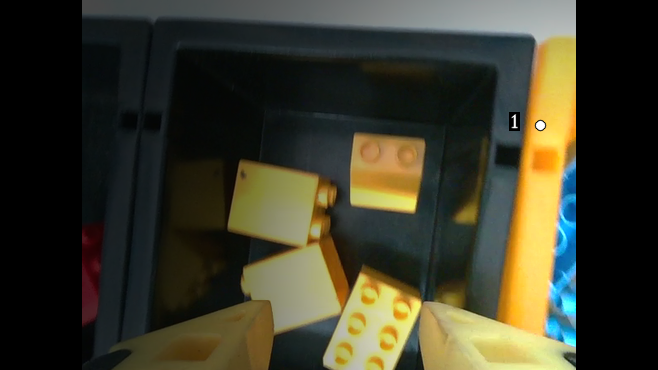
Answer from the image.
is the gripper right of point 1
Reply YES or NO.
NO
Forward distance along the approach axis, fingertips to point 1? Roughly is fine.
1 inch
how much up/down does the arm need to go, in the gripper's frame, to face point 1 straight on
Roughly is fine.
Up 2 inches
